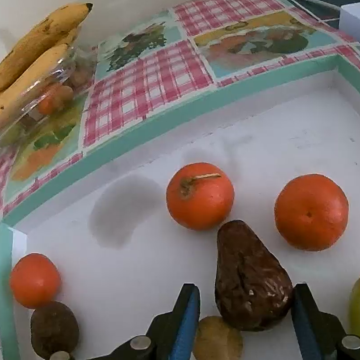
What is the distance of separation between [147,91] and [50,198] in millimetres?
121

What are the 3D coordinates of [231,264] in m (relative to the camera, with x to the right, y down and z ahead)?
(0.021, 0.035, 0.107)

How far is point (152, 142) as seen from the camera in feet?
0.606

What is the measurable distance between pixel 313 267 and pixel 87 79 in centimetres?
32.3

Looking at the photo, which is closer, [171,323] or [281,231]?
[171,323]

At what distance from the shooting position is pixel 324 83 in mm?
164

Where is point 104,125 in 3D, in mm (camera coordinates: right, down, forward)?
(-69, -49, 237)

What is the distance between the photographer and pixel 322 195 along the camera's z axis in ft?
0.347

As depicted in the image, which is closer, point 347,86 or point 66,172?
point 347,86

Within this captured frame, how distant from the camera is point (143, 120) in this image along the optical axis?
0.217 meters

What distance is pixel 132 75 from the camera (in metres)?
0.276

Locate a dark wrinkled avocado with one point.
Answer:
(251, 285)

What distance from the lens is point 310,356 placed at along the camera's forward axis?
0.219ft

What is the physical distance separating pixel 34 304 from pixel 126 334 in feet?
0.232

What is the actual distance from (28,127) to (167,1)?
0.260 metres

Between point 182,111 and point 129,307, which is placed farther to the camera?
point 182,111

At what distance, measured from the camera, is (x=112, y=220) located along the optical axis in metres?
0.183

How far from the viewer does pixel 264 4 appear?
0.930 feet

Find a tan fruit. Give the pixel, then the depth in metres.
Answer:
(218, 343), 0.101 metres
